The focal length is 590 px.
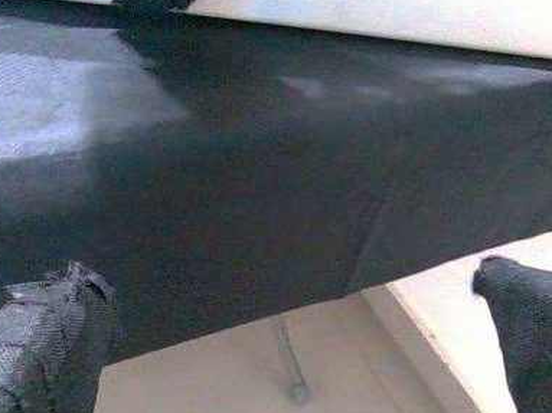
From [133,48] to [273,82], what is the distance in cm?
5.2

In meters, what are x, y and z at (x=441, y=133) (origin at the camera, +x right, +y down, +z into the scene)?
(0.070, -0.031, 0.249)

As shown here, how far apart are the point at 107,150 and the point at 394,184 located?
124 millimetres

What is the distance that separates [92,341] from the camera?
0.293 feet

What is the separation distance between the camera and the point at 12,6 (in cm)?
21.1

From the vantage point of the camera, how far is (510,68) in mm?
269

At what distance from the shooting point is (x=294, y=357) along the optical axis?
92.2 centimetres

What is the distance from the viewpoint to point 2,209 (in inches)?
6.17

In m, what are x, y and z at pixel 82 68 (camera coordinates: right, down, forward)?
(-0.062, -0.044, 0.188)

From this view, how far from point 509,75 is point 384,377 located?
75.9cm

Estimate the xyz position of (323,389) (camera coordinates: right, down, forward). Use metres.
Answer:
(0.075, 0.287, 0.903)

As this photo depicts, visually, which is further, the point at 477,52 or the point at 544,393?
the point at 477,52

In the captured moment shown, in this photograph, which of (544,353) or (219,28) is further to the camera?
(219,28)

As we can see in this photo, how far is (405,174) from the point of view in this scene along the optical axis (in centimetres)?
24.6

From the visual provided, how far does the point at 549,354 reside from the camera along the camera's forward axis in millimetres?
81

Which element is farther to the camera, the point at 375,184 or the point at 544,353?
the point at 375,184

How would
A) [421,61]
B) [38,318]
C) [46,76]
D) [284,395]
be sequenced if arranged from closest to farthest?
[38,318] → [46,76] → [421,61] → [284,395]

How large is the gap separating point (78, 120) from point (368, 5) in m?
0.13

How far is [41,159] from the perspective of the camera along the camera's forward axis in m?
0.16

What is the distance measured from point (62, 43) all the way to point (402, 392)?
2.829 feet

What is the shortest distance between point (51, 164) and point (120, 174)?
0.064 feet

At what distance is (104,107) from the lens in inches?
6.98

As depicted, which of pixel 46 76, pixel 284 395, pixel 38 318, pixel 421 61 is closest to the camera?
pixel 38 318
